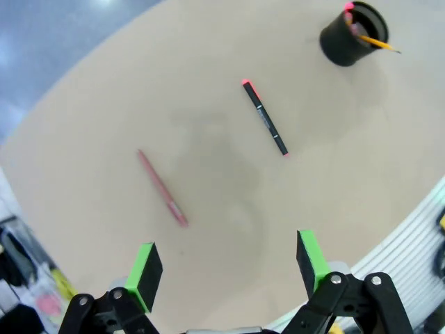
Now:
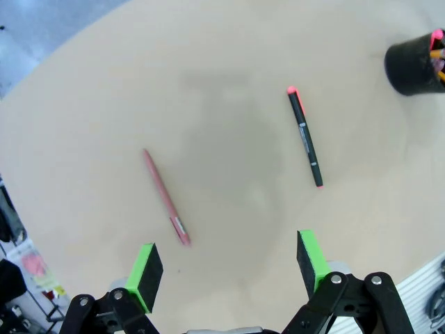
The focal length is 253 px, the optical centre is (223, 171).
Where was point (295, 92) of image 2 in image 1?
[248, 82]
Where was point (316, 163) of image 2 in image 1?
[277, 135]
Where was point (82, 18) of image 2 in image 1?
[60, 62]
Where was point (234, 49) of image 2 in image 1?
[195, 59]
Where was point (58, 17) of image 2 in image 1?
[38, 64]
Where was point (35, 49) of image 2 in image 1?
[20, 98]
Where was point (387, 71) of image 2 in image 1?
[323, 49]
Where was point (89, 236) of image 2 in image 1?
[100, 235]
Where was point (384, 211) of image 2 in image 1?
[351, 167]
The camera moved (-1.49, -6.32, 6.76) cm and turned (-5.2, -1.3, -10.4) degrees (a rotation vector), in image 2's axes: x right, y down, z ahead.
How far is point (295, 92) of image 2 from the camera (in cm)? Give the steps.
In image 1: (248, 82)
Lens distortion: too large to triangulate
Depth ≈ 29.1 cm
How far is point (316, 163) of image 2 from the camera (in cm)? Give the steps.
In image 1: (277, 135)
Lens distortion: small
Corrected for the turn = (277, 135) rotated by (5.2, 1.3, 10.4) degrees = (292, 122)
Parallax in y = 122 - 163 = -41 px
Pixels from centre = 122 - 171 = -49 px
Depth = (focal length · move down - pixels from centre · move ahead) / parallax = (253 · (-6.32) - (-49) · 6.76) / (-41) = (-1598.96 - (-331.24)) / (-41) = -1267.72 / (-41) = 30.9 cm
